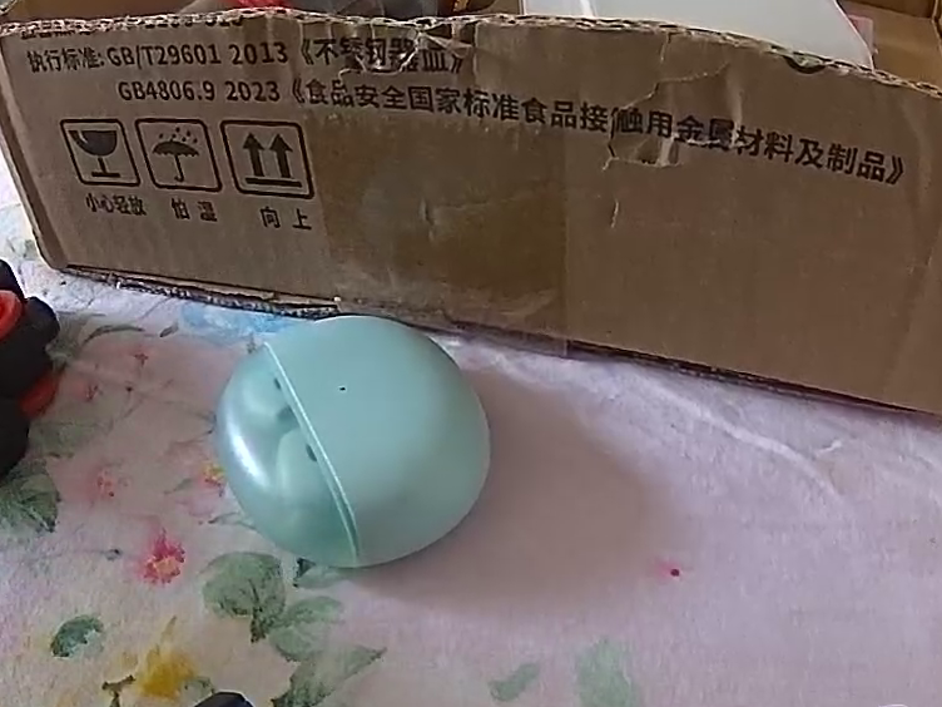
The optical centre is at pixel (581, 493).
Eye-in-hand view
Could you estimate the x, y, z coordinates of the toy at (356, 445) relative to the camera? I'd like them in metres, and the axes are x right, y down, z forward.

-0.037, -0.009, 0.164

